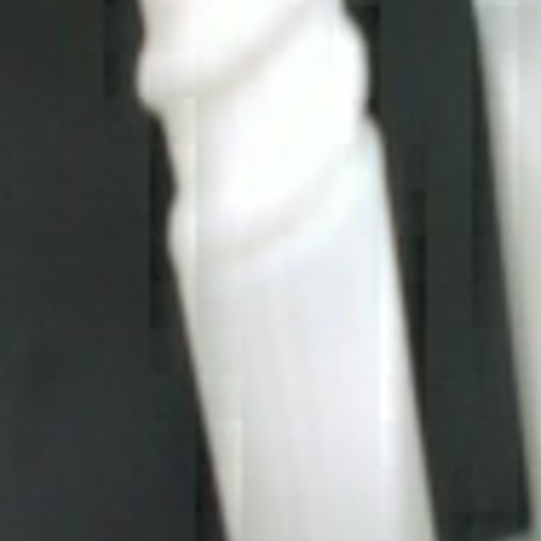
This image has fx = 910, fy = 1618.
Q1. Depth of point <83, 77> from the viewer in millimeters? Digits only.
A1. 186

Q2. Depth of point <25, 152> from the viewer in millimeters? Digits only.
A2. 187

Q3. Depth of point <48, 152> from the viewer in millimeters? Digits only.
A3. 186

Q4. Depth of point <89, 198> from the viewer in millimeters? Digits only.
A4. 184

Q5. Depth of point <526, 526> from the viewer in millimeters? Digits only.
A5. 163

